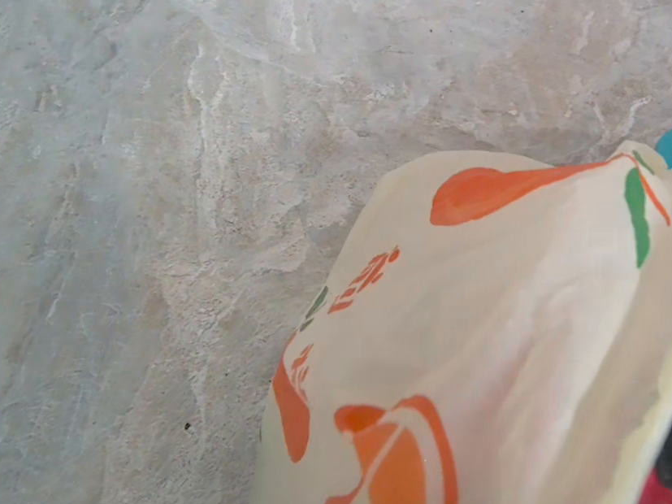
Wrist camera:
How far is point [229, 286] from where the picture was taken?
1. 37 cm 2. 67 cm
1. 37 cm
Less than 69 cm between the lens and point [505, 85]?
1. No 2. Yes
2. Yes
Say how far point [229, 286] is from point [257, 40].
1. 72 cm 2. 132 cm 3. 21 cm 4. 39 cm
3. 21 cm
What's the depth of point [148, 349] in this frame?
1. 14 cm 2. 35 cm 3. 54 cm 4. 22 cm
2. 35 cm
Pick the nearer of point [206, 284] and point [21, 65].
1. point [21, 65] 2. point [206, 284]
2. point [206, 284]
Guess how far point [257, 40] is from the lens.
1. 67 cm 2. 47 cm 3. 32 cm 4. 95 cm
2. 47 cm
